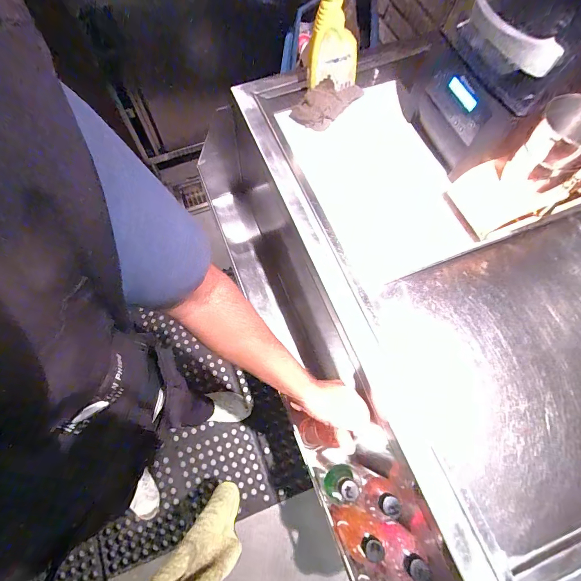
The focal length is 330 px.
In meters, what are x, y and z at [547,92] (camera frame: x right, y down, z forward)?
(0.326, -0.253, 0.453)

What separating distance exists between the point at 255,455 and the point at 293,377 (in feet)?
2.830

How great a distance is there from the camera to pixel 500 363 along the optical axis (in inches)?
21.47

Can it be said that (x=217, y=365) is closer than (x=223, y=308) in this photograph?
No

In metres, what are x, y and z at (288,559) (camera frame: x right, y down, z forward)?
(-0.014, 0.883, 1.068)

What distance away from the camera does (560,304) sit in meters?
0.577

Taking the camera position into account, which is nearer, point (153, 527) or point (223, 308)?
point (223, 308)

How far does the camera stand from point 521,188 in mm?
520

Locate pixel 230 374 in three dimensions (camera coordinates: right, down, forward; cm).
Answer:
(-24.3, 33.1, 126.3)

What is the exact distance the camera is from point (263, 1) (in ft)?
3.696

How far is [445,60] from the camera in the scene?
1.837 feet

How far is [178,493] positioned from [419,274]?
3.602ft

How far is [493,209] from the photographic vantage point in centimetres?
55.3

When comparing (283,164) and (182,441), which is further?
(182,441)

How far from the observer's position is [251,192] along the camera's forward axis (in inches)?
39.08

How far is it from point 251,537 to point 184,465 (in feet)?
1.061

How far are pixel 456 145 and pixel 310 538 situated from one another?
3.960 ft

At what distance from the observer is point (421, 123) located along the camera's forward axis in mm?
648

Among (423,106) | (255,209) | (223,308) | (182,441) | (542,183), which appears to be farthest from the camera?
(182,441)

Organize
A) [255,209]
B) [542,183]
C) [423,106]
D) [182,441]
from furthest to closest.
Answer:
[182,441]
[255,209]
[423,106]
[542,183]

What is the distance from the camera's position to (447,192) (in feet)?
2.005

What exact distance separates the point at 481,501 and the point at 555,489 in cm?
10.2

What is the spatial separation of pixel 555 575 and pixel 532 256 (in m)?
0.453
